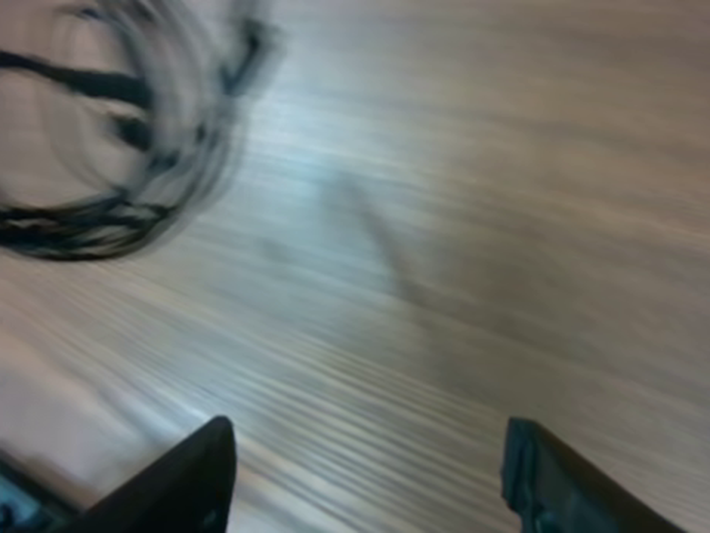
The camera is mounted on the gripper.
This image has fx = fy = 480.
<question>Which is at a greater distance from the camera, the spot at x=314, y=279 or the spot at x=49, y=434?</question>
<answer>the spot at x=49, y=434</answer>
<question>The spot at x=525, y=108 and the spot at x=318, y=169: which is further from the camera?</question>
<answer>the spot at x=318, y=169</answer>
<question>Could you estimate how far the spot at x=450, y=372 is from the camera? I need it in meters.</question>
<answer>0.316 meters</answer>
